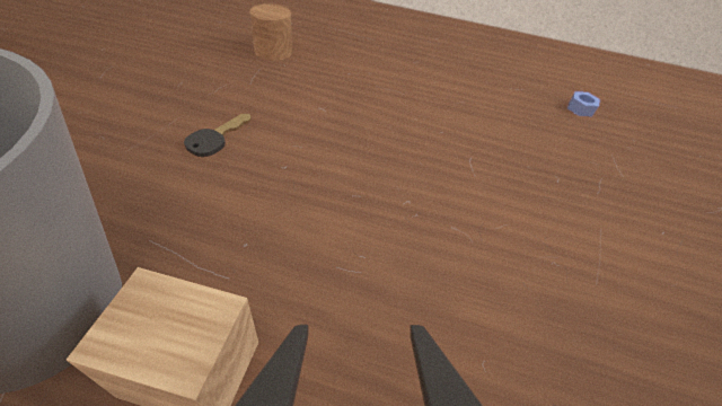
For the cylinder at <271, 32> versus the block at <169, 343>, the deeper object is the cylinder.
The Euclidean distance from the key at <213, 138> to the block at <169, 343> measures 0.149 meters.
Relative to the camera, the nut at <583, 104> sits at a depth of 0.295 meters.
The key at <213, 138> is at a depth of 0.236 meters.
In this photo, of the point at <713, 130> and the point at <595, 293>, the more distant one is the point at <713, 130>.
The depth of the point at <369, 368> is 0.155 meters.
